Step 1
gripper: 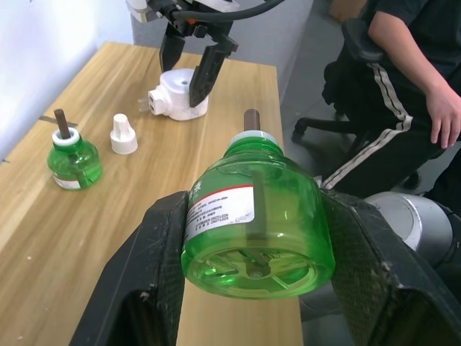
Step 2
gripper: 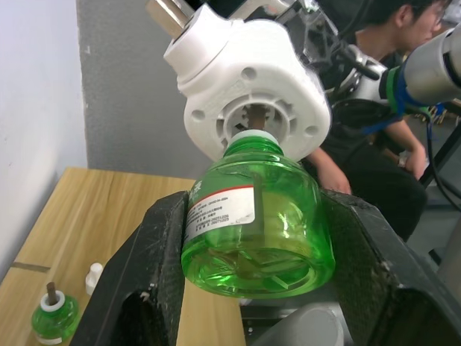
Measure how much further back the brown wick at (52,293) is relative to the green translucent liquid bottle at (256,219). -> Approximately 21.2 centimeters
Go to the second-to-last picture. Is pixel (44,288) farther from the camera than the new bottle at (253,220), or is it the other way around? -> Pixel (44,288)
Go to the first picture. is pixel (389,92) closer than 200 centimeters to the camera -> Yes
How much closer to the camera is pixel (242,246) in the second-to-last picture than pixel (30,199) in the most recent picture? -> 35.2 centimeters
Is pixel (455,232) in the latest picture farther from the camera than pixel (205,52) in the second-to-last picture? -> No
